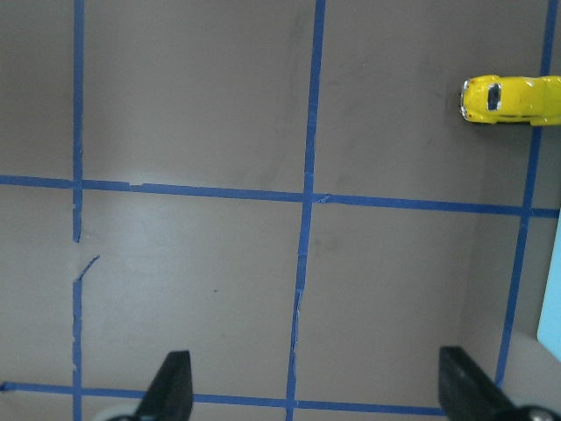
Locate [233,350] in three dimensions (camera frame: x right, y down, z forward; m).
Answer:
(-0.060, 0.163, 0.463)

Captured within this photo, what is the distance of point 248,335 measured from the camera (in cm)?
46.0

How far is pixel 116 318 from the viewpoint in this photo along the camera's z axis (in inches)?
17.95

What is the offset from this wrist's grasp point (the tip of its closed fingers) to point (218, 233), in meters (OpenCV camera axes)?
(-0.084, -0.032, 0.283)

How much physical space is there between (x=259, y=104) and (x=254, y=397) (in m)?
0.333

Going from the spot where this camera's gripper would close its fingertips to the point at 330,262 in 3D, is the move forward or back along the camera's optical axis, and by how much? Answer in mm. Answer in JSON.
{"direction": "forward", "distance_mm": 289}

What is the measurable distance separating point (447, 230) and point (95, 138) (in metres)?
0.391

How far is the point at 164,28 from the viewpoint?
0.411 metres

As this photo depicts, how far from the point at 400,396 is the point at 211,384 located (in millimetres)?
220

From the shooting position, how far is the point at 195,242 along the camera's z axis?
444mm

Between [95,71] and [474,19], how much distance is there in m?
0.393

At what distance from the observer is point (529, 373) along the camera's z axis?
470 millimetres

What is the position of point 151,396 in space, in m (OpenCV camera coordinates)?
(-0.038, 0.053, 0.113)

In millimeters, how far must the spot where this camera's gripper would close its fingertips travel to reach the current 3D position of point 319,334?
314

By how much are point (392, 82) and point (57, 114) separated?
35.1cm

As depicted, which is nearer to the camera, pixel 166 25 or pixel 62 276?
pixel 166 25

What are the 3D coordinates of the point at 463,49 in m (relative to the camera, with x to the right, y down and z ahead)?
(0.183, -0.163, 0.417)

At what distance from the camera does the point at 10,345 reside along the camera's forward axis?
45.9 cm

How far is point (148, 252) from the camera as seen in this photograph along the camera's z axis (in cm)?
44.5

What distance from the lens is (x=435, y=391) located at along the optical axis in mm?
472

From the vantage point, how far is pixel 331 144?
16.90 inches

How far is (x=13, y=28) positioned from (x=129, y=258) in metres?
0.263

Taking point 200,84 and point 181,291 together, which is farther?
point 181,291

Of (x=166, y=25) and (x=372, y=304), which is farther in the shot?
(x=372, y=304)

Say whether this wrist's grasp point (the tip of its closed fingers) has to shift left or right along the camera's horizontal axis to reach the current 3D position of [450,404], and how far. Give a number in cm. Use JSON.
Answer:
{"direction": "right", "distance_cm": 4.5}
